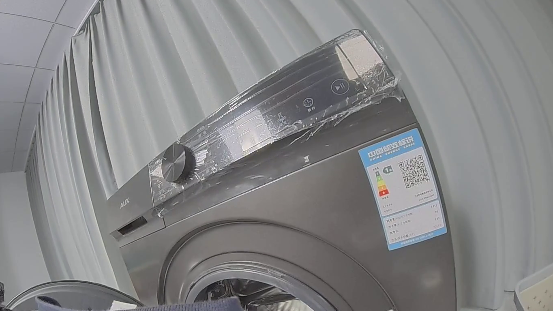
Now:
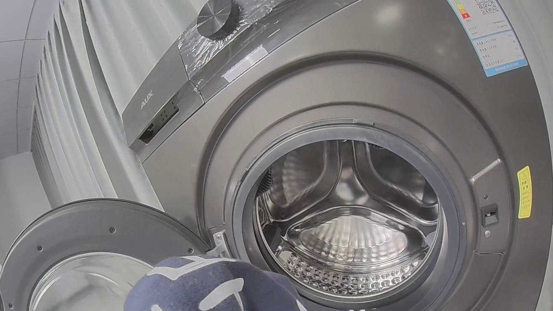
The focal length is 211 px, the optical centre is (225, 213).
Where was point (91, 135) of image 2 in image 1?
[84, 180]
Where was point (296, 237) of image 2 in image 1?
[254, 309]
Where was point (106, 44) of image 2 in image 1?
[108, 96]
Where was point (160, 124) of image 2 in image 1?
[134, 225]
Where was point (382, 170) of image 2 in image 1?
hidden
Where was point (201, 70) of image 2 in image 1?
[163, 203]
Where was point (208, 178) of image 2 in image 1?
[169, 277]
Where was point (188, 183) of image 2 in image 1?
[154, 277]
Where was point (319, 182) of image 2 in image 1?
hidden
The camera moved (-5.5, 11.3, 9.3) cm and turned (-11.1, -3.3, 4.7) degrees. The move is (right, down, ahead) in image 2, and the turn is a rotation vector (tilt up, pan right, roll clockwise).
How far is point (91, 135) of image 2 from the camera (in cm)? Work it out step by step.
Same point in image 1: (84, 180)
Lens distortion: too large to triangulate
Depth ≈ 118.6 cm
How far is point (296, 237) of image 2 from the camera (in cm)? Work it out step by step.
Same point in image 1: (254, 309)
Lens distortion: too large to triangulate
Depth ≈ 61.5 cm
